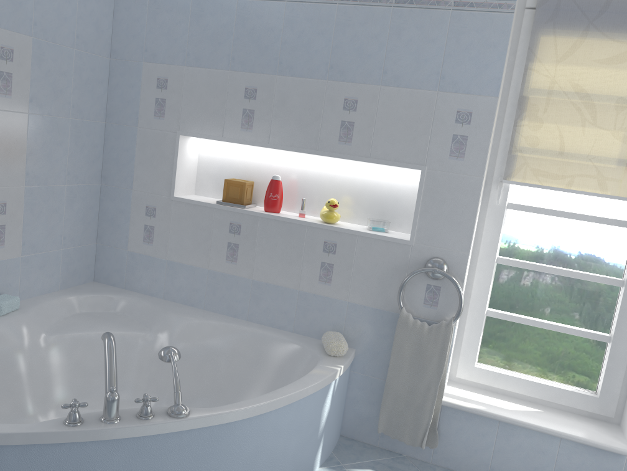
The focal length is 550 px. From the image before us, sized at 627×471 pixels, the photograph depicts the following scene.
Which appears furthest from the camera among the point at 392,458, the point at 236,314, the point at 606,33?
the point at 236,314

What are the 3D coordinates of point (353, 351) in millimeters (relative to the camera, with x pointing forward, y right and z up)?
(2589, 188, -544)

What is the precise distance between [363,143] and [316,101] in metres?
0.30

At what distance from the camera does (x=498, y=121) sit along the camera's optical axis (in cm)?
250

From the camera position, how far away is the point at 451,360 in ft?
8.74

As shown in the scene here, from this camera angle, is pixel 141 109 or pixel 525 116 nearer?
pixel 525 116

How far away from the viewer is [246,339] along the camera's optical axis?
2.70 m

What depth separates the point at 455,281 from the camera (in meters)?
2.38

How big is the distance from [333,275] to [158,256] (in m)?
0.98

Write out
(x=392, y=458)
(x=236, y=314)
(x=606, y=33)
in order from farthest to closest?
(x=236, y=314) → (x=392, y=458) → (x=606, y=33)

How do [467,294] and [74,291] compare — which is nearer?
[467,294]

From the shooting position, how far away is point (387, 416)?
254 centimetres

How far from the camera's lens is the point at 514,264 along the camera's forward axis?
2.53m

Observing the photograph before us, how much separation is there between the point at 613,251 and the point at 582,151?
17.8 inches

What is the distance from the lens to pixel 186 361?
2.66 metres

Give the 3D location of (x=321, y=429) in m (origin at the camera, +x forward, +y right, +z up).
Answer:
(2.35, 0.04, -0.82)

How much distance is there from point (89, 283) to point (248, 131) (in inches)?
49.9

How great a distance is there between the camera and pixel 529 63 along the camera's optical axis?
94.2 inches

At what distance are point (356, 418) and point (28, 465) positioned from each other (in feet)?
4.87

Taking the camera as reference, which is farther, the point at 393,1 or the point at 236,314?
the point at 236,314

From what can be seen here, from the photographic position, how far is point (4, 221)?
8.14 feet

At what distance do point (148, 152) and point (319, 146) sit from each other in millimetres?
951

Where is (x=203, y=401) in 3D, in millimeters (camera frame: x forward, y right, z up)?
(2645, -526, -794)
